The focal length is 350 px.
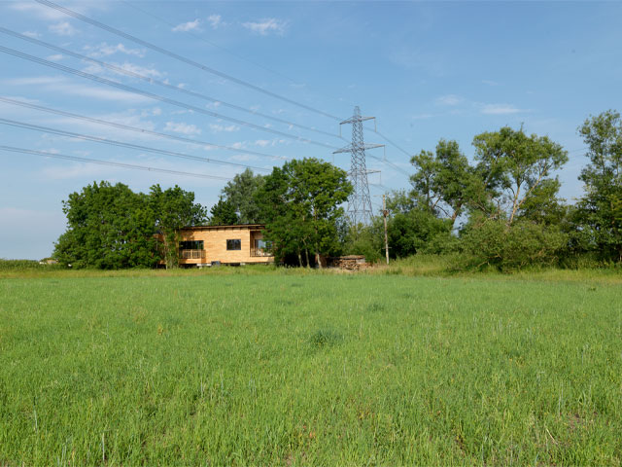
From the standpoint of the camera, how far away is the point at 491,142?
44375 millimetres

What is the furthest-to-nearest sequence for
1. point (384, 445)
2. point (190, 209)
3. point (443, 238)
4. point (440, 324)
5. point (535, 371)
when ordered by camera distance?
1. point (190, 209)
2. point (443, 238)
3. point (440, 324)
4. point (535, 371)
5. point (384, 445)

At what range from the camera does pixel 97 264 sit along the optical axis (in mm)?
40031

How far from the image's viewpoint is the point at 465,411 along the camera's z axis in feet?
10.7

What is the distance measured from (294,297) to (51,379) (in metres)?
8.26

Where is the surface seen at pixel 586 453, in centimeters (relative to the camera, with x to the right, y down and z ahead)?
(212, 169, 269)

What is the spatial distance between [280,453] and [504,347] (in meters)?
4.25

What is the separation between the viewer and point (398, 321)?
7.52 meters

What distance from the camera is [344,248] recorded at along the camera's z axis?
163ft

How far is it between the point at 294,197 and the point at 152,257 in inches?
724

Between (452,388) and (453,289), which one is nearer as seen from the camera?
(452,388)

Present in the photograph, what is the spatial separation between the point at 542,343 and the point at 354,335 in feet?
9.86

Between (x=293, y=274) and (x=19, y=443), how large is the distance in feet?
92.6

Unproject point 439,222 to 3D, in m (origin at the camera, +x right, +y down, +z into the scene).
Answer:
(17.10, -1.48, 46.41)

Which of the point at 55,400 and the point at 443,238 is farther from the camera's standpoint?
the point at 443,238

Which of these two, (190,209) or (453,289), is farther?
(190,209)

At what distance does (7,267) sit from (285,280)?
34467 mm

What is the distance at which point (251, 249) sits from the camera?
46.1m

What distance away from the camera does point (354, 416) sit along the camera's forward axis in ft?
10.4

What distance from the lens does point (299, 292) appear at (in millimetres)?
13641

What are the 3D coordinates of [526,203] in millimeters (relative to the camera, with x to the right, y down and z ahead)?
(25890, -3565, 42031)

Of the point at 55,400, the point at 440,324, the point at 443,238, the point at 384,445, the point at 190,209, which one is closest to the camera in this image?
the point at 384,445

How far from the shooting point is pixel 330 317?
26.4 feet
